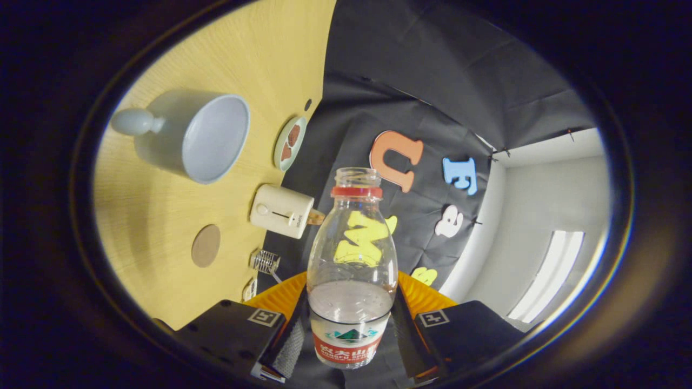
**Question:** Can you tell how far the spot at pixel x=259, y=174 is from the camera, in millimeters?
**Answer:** around 425 mm

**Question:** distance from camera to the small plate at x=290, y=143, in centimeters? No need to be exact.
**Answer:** around 55 cm

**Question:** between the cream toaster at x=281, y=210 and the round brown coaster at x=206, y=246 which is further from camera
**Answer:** the cream toaster

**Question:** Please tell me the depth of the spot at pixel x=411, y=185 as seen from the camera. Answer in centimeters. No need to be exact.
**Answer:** around 96 cm

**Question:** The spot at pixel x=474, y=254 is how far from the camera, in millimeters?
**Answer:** around 1341 mm

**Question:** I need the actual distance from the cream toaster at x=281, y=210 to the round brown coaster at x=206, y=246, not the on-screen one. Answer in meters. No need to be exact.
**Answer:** around 0.22 m

